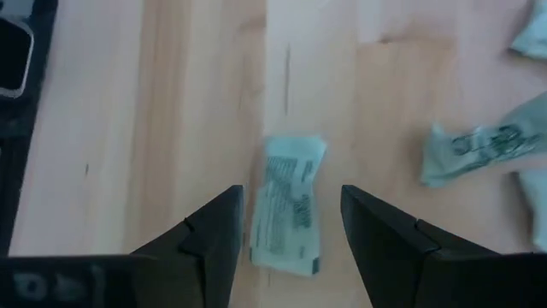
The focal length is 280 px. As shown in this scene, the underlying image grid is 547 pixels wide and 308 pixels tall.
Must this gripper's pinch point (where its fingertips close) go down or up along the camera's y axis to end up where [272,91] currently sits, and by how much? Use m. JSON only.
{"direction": "up", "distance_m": 0.049}

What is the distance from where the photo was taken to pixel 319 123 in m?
0.130

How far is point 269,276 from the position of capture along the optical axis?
0.121m

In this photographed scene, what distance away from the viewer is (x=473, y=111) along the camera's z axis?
11.8 centimetres

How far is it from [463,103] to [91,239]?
7.43 inches

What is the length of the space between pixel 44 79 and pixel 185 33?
95mm

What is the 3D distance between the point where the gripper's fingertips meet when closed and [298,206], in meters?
0.006

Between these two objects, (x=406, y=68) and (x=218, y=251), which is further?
(x=406, y=68)

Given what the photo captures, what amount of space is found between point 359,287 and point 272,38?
0.404 ft

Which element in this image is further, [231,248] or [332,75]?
[332,75]

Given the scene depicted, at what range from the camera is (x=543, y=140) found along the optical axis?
0.331 feet

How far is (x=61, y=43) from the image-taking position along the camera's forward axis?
17.4 cm

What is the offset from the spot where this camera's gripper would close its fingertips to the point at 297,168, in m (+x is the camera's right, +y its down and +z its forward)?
(0.001, -0.012, 0.010)

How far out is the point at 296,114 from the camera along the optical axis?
0.134m

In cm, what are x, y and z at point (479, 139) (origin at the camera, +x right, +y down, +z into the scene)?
(8.0, -0.5, 10.7)

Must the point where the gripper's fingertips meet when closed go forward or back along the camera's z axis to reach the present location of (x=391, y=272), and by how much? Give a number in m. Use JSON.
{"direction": "back", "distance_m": 0.036}

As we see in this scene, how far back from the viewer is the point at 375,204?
0.088m

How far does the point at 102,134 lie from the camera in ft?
0.504

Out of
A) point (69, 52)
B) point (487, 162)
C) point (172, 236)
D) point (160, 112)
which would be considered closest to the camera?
point (172, 236)

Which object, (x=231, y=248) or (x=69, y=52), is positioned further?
(x=69, y=52)

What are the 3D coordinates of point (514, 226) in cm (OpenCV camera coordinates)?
(9.4, 2.8, 10.7)

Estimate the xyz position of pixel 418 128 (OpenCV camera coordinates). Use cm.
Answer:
(6.4, -1.0, 12.1)

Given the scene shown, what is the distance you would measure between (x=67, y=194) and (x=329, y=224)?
0.458 ft

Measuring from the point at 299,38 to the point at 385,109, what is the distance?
56mm

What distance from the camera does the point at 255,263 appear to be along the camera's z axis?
0.402 feet

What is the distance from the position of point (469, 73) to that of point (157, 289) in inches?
5.61

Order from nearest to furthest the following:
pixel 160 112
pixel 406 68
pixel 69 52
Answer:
pixel 406 68 → pixel 160 112 → pixel 69 52
